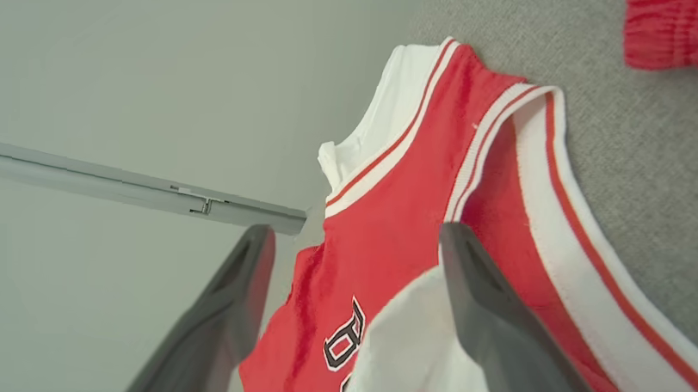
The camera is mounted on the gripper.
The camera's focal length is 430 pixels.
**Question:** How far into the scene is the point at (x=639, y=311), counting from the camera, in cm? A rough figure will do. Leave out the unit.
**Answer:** 12

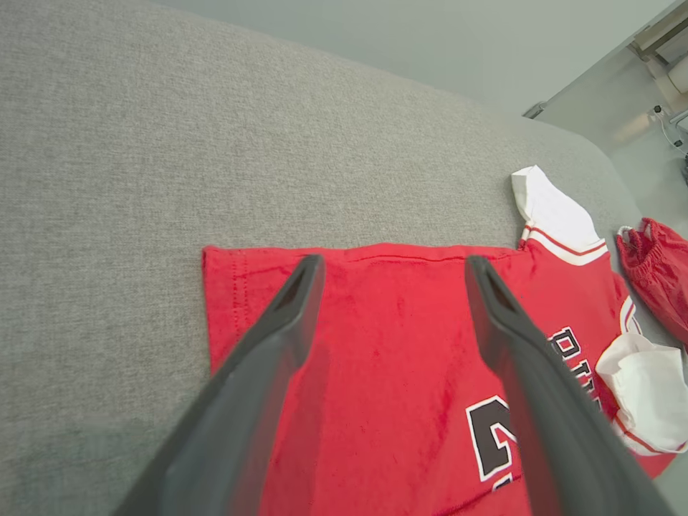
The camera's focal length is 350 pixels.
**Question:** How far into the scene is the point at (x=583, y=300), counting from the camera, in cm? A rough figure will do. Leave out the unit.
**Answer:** 31

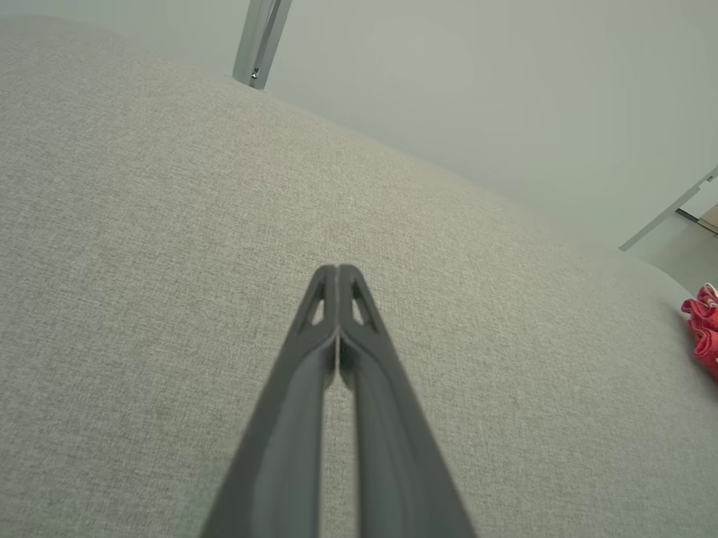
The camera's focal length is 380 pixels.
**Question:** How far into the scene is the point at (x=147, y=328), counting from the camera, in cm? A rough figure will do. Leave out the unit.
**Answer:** 17

